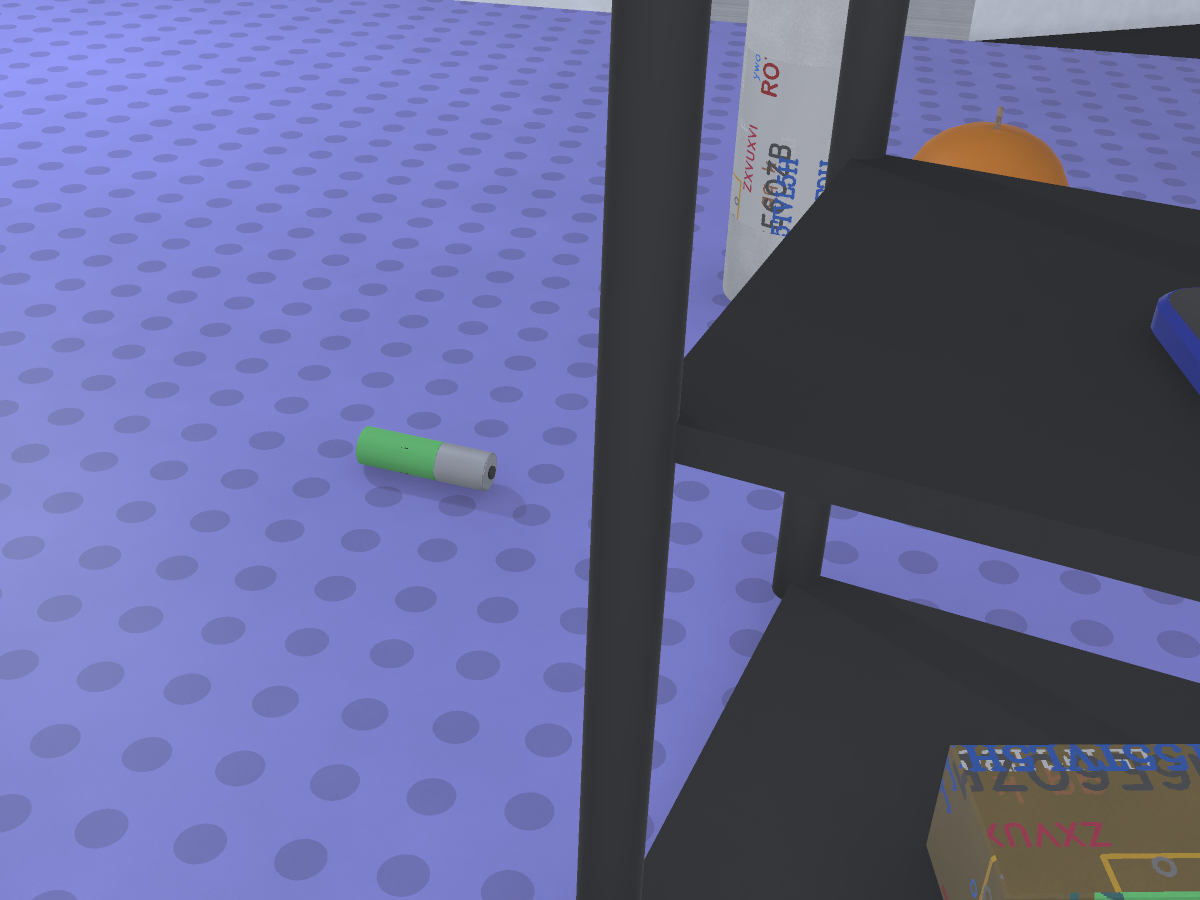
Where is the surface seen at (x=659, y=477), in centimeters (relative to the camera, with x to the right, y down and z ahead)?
(1.1, 0.5, 24.3)

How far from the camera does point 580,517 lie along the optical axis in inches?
18.74

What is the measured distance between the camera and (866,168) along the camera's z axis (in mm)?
353

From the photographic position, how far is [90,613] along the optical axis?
16.63 inches

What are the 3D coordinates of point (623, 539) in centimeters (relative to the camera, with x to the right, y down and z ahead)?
(0.4, 1.6, 24.9)

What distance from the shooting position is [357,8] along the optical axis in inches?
40.74

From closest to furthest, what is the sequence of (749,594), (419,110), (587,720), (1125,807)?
(587,720), (1125,807), (749,594), (419,110)

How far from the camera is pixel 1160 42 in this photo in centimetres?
386.9

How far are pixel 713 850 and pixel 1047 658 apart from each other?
132 mm

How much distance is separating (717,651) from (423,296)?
0.27 meters

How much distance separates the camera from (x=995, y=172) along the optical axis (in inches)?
23.87

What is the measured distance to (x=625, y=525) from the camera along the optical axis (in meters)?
0.25

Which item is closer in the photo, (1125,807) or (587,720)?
(587,720)

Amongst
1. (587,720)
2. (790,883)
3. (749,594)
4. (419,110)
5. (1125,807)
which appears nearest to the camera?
(587,720)

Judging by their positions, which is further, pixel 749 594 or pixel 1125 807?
pixel 749 594

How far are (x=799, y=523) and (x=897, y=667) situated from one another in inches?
2.10

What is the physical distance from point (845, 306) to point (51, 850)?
24.0cm

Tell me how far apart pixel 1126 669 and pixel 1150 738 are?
1.15 inches

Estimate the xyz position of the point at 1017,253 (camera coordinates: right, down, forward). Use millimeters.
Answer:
(96, -45, 310)

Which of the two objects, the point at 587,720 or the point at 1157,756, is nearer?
the point at 587,720

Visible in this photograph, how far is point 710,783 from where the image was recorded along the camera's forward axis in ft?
1.18

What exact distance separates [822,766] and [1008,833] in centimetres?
7.2

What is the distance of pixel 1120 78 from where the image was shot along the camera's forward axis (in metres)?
0.95
